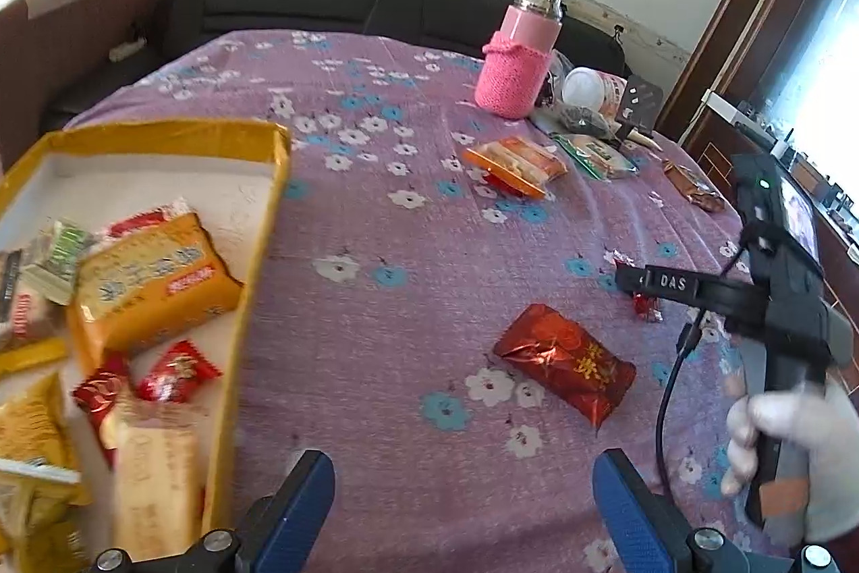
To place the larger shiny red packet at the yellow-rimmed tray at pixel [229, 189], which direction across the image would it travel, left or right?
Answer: left
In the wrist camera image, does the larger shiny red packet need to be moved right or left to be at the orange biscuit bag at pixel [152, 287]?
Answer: left
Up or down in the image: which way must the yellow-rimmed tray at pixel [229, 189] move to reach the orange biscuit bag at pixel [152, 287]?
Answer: down
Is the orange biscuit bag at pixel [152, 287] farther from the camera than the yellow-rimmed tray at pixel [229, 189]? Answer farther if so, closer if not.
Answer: closer
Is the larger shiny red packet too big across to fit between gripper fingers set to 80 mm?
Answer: no
